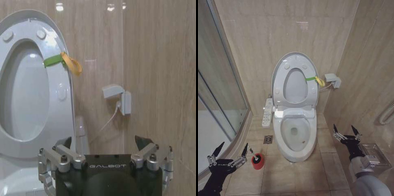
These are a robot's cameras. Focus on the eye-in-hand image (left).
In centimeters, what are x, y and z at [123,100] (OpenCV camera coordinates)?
(14.6, 1.0, 76.2)

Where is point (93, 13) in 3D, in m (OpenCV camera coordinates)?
(-0.026, -0.408, 0.858)

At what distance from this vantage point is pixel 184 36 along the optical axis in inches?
13.82

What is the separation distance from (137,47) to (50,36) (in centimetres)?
40.9

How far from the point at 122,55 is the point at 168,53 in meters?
0.49

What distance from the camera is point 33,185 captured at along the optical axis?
47.1 cm

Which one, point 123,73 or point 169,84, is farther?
point 123,73

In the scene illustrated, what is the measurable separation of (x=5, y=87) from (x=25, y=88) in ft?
0.25

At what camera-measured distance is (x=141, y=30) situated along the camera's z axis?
616 mm

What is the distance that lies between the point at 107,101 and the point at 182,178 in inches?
23.25

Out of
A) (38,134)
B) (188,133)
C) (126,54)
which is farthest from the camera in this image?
(126,54)

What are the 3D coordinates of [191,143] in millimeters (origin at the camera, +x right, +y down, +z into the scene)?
(237, 87, 330)

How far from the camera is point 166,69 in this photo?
1.409ft

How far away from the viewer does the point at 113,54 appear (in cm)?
89.0

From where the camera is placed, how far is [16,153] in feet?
1.58

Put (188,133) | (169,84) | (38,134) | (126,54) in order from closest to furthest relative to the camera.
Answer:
(188,133)
(169,84)
(38,134)
(126,54)

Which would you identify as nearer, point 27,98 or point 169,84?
point 169,84

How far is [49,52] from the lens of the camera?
0.53 metres

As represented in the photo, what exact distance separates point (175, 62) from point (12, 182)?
63.3 cm

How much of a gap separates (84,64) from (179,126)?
25.15 inches

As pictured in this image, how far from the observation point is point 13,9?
79.4cm

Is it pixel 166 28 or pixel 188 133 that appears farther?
pixel 166 28

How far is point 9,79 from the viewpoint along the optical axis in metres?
0.55
